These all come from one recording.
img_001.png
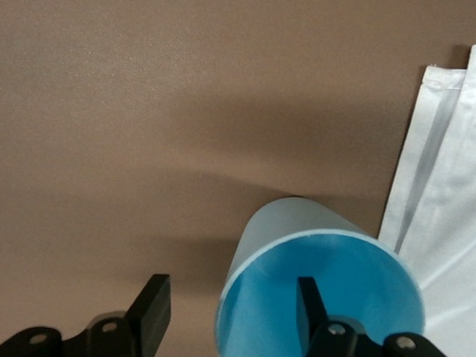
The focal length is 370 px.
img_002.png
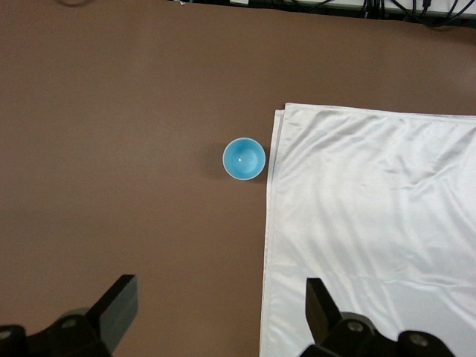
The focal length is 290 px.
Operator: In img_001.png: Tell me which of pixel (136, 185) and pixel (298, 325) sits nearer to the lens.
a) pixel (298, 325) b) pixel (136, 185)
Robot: a
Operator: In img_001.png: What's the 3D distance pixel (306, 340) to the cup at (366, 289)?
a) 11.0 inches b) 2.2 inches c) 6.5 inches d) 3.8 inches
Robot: b
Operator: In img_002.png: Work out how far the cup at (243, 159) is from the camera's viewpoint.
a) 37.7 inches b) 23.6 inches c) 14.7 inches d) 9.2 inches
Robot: b
